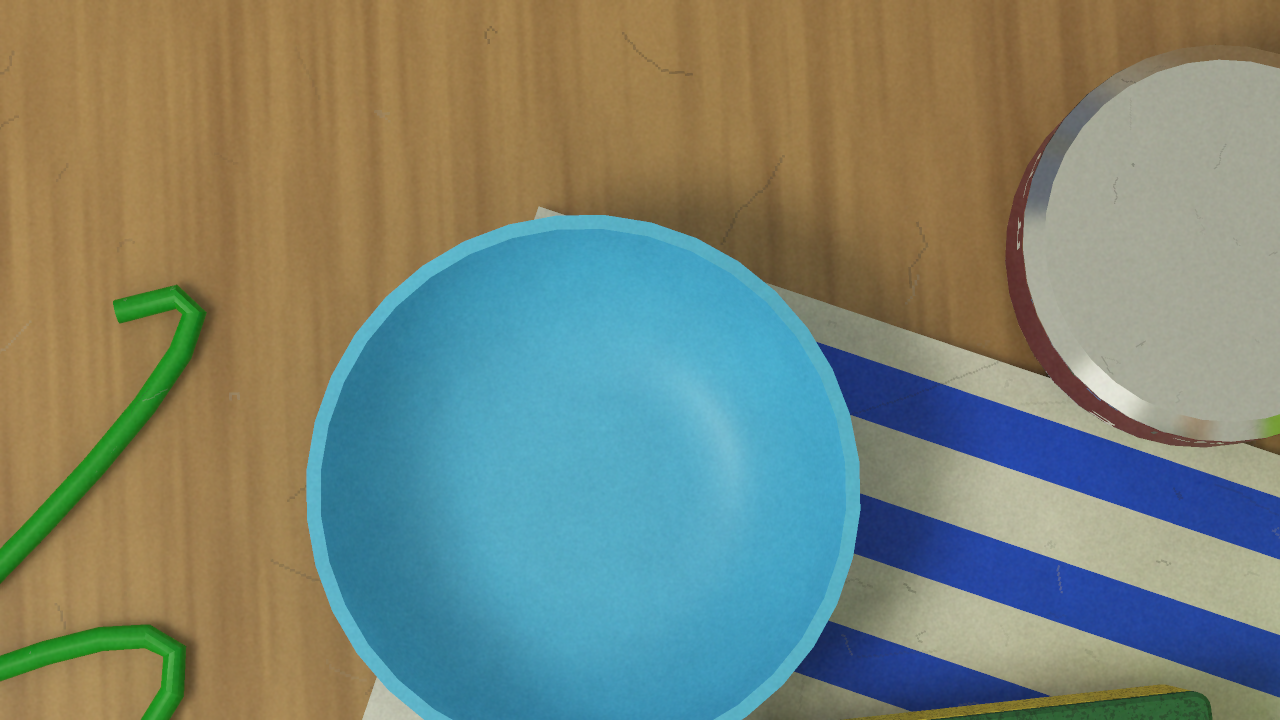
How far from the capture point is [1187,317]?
1.800 ft

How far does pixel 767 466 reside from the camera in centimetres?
57.2

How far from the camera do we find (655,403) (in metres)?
0.58

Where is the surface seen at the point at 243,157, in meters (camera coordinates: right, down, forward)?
(-0.090, -0.046, 0.589)

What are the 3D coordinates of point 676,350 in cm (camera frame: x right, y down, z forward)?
(0.8, -0.2, 57.6)

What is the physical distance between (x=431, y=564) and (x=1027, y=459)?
135mm

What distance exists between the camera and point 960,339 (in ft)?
1.92

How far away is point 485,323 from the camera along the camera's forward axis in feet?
1.87

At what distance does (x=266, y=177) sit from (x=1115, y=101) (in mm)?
189

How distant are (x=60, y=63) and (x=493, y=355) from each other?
120mm

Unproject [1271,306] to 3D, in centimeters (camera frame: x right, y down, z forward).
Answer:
(13.3, -1.1, 54.9)

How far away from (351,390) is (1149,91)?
181 mm

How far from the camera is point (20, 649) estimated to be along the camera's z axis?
57.7cm

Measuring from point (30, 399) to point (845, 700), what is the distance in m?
0.19

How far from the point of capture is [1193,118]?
552mm

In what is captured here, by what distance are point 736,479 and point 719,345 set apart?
3.0 centimetres

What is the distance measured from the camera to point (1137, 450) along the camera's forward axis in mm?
581

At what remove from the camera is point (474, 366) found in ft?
1.89

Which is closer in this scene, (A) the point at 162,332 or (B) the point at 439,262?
(B) the point at 439,262
